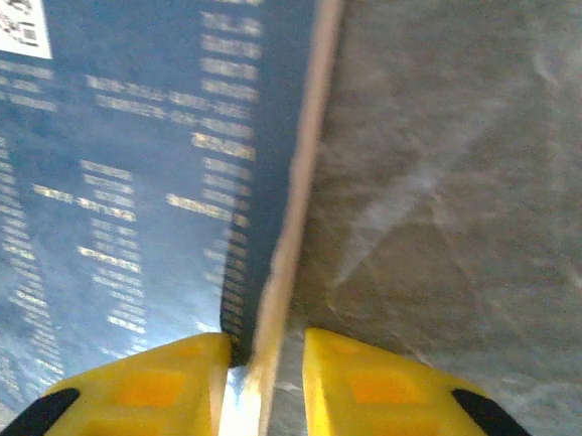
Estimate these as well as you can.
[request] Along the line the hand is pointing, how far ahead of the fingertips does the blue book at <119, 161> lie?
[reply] 16mm
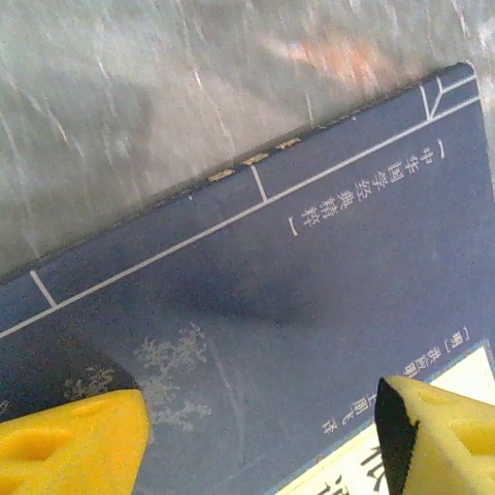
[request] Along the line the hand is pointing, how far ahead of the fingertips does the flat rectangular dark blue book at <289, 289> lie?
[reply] 18mm
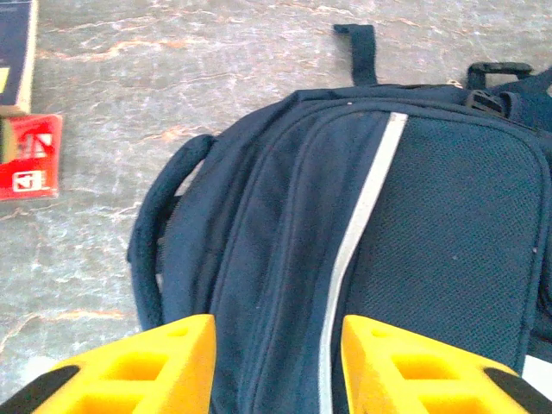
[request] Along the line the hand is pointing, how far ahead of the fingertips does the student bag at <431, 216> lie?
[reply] 108mm
